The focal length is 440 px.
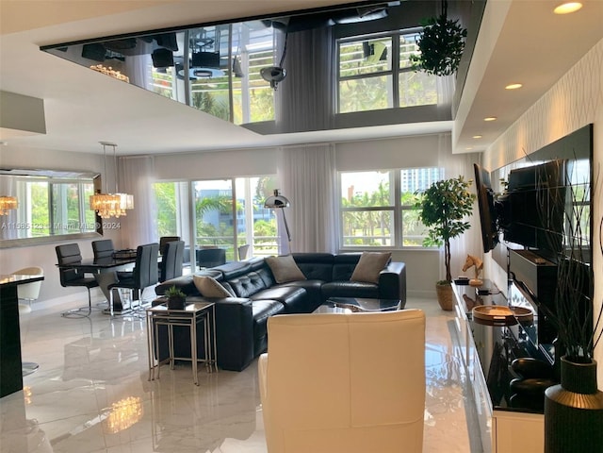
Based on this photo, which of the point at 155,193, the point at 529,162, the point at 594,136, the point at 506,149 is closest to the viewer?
the point at 594,136

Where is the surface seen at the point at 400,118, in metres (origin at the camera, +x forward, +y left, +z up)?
(5.96, -1.36, 1.47)

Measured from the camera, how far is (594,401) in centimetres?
154

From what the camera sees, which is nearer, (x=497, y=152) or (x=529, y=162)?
(x=529, y=162)

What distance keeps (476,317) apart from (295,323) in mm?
1918

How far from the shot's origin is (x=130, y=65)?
3.44 metres

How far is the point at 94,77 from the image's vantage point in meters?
3.56

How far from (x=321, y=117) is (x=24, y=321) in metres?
5.11

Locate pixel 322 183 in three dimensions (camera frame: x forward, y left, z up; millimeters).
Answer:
(7305, -355, 719)

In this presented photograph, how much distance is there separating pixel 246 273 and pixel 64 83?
302 centimetres

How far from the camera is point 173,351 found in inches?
164

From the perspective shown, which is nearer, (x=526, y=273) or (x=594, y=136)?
(x=594, y=136)

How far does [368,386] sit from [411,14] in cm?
588

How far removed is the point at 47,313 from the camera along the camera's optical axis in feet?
21.7

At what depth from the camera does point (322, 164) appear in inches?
287

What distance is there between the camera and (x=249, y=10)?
2.62m

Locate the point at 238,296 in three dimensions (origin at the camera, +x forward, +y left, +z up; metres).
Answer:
(5.09, 0.73, -0.82)

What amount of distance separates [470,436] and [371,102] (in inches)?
189

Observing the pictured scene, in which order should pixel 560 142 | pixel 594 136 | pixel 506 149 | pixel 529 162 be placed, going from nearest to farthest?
1. pixel 594 136
2. pixel 560 142
3. pixel 529 162
4. pixel 506 149

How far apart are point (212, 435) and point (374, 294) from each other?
10.2ft

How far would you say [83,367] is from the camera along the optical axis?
14.0ft

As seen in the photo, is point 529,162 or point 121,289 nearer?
point 529,162

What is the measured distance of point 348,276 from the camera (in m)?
6.30
